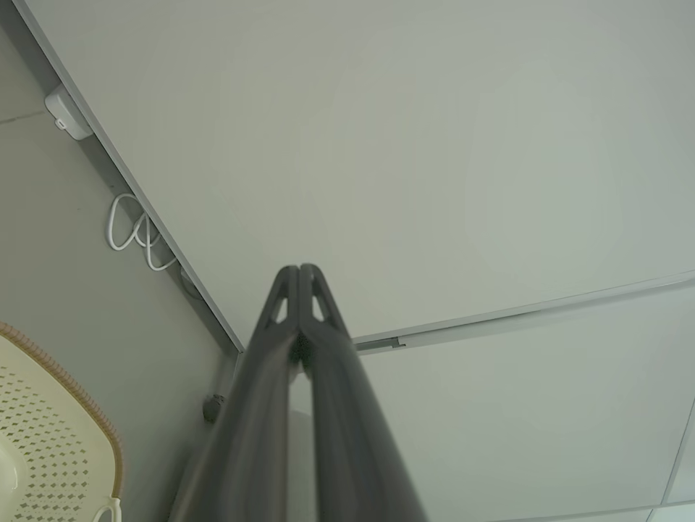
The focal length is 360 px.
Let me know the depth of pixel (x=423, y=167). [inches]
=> It's roughly 26.8 inches from the lens.
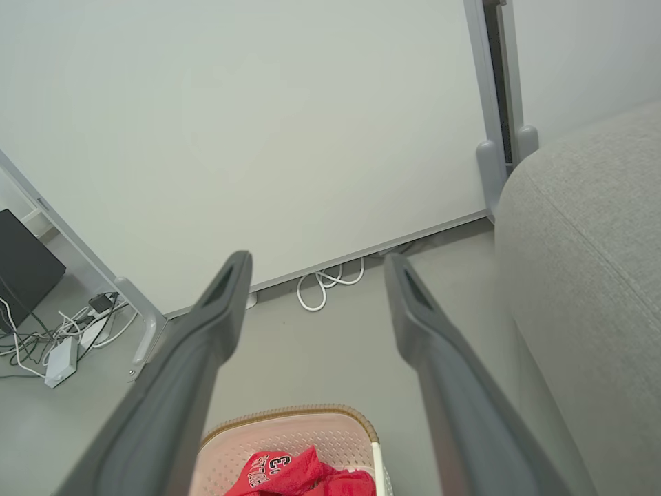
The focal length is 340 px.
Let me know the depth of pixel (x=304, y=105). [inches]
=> It's roughly 25.2 inches from the lens.
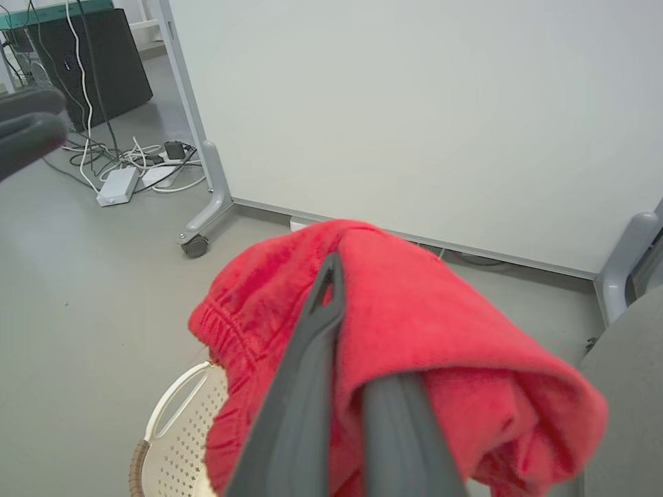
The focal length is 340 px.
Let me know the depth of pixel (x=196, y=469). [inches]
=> It's roughly 18.7 inches from the lens.
